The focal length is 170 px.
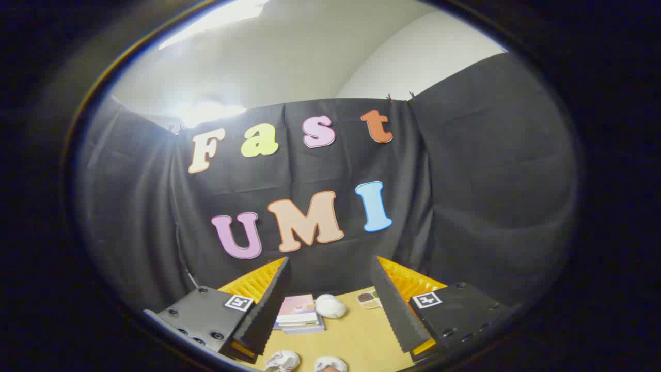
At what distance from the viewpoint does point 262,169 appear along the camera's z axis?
877 millimetres

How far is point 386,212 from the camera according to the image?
916 millimetres

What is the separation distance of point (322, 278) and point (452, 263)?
2.479 feet

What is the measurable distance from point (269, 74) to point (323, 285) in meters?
2.775

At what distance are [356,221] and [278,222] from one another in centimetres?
41.5

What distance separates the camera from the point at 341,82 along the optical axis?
7.683 feet

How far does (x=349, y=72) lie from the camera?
2076 millimetres

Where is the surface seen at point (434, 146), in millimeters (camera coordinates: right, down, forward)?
(616, -326, 877)

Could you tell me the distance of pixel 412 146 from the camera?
0.964 m

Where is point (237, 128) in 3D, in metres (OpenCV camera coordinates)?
(-0.634, -0.485, 0.909)

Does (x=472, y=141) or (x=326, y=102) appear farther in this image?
(x=326, y=102)

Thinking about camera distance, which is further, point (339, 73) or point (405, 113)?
point (339, 73)

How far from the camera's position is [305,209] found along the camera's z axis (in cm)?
87.2

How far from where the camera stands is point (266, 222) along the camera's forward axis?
0.838 m

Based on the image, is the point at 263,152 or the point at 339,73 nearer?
the point at 263,152

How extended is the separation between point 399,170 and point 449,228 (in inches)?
19.54

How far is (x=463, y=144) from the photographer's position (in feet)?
2.216
